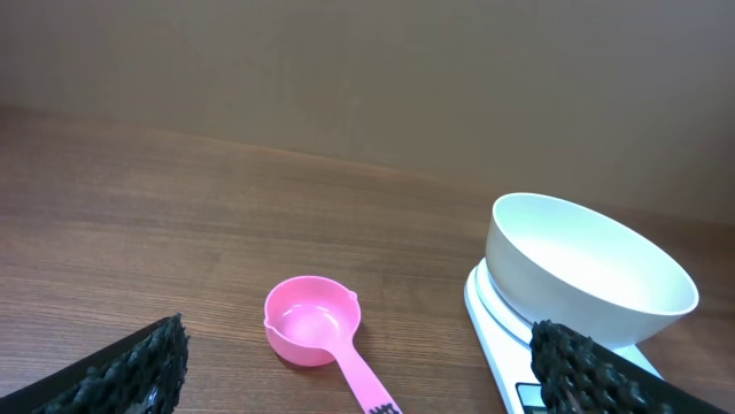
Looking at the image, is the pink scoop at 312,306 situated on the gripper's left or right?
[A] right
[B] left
[B]
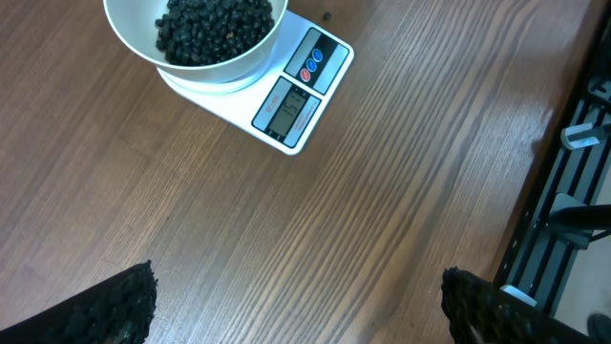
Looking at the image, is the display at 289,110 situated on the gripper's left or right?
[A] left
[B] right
[A]
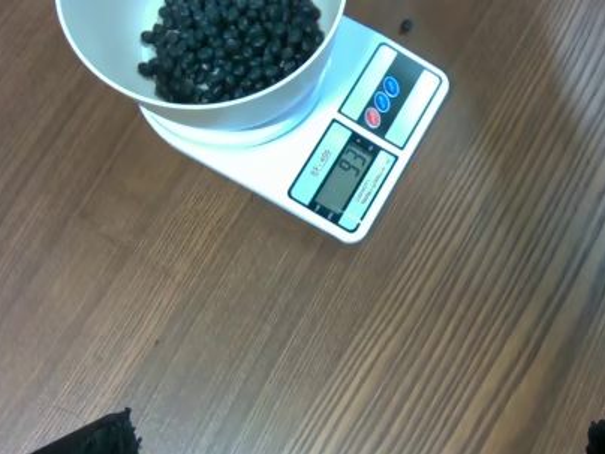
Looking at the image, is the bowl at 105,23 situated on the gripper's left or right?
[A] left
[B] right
[A]
